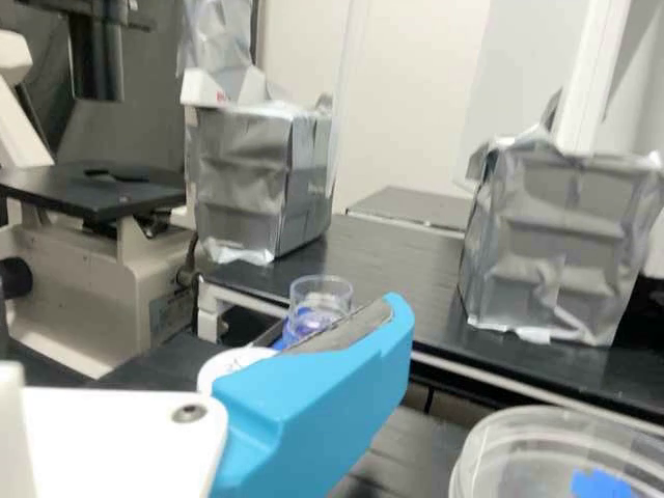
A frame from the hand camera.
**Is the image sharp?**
No, the picture is somewhat blurry.

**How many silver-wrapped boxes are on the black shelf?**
There are two silver-wrapped boxes.

**How far are the point at (321,292) and the point at (131,190) from each other, in cm?**
Measured in 3D, the distance from the point at (321,292) to the point at (131,190) is 28.9 centimetres.

**closer one? the point at (440,20) / the point at (321,292)**
Of the point at (321,292) and the point at (440,20), the one nearer the lens is the point at (321,292).

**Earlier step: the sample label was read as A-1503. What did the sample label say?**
A-1503

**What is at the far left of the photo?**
A microscope

